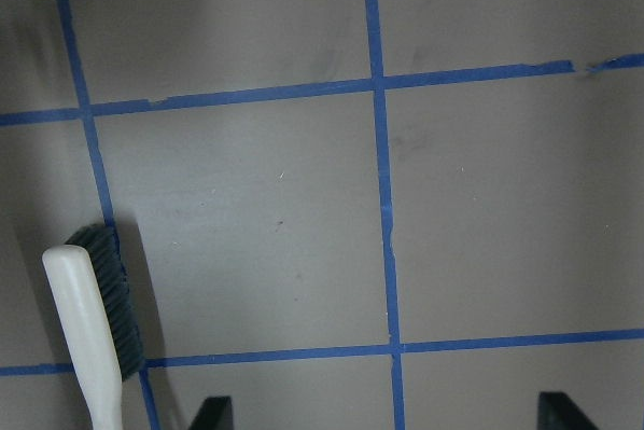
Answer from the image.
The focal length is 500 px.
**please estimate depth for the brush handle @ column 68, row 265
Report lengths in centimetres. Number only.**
39.4

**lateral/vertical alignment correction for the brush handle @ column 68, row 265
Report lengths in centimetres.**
23.3 left, then 0.3 up

